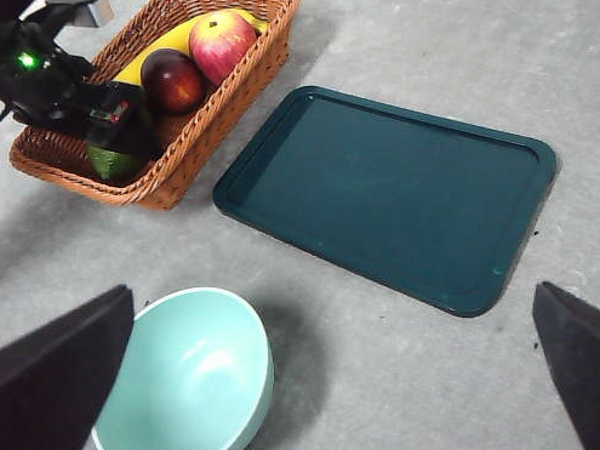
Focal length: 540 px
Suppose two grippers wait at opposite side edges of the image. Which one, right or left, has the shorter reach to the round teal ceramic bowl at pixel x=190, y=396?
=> Left
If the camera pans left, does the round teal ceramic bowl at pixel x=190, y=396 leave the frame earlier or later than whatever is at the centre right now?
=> Later
